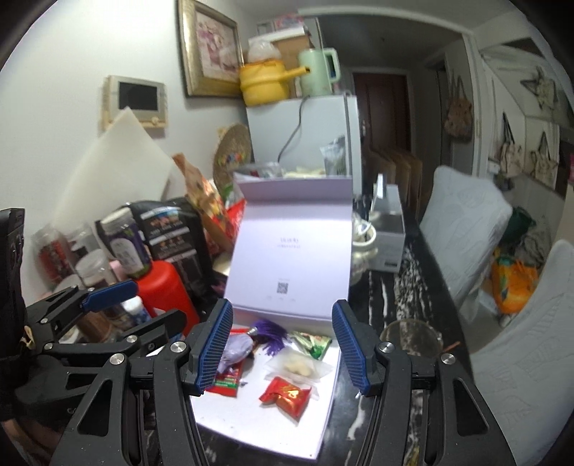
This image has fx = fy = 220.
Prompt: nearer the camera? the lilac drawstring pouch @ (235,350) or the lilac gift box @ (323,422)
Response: lilac gift box

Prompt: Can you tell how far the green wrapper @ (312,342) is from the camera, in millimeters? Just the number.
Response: 335

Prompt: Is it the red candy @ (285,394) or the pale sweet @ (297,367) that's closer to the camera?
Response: red candy

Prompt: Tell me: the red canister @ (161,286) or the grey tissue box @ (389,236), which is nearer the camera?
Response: red canister

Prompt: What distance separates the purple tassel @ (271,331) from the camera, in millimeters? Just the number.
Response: 366

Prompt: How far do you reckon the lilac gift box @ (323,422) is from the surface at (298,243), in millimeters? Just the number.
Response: 302

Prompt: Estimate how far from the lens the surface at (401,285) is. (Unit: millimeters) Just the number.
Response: 449

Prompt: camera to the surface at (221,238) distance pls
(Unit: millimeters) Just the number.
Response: 456

